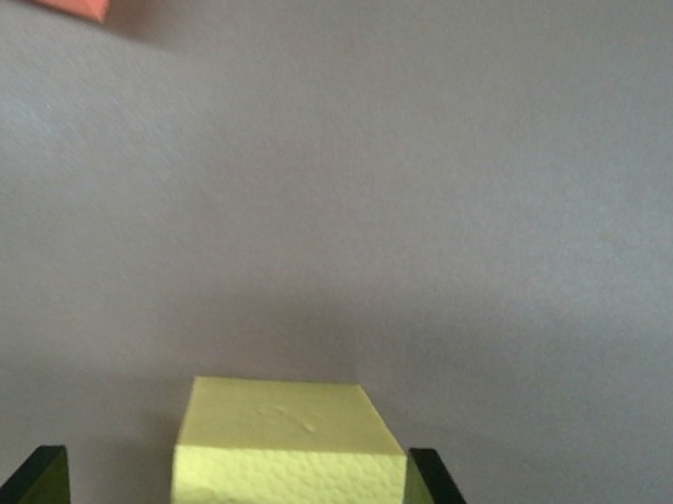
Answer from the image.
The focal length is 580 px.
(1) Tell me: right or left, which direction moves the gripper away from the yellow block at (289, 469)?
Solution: left
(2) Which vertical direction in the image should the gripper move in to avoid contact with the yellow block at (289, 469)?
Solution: down
